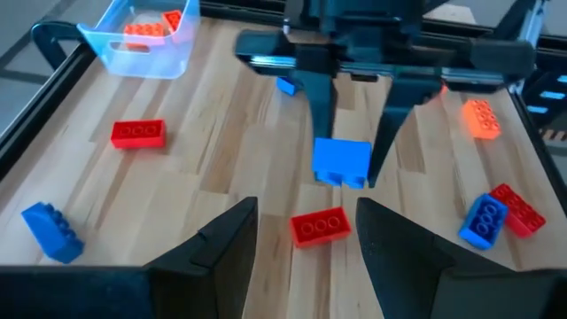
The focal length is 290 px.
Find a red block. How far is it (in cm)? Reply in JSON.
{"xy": [320, 227], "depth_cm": 33.1}
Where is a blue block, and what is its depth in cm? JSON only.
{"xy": [62, 245], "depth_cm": 28.2}
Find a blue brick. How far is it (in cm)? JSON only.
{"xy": [479, 231], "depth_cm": 33.5}
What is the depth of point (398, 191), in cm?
38.2
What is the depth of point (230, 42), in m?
0.526
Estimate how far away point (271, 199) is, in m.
0.362
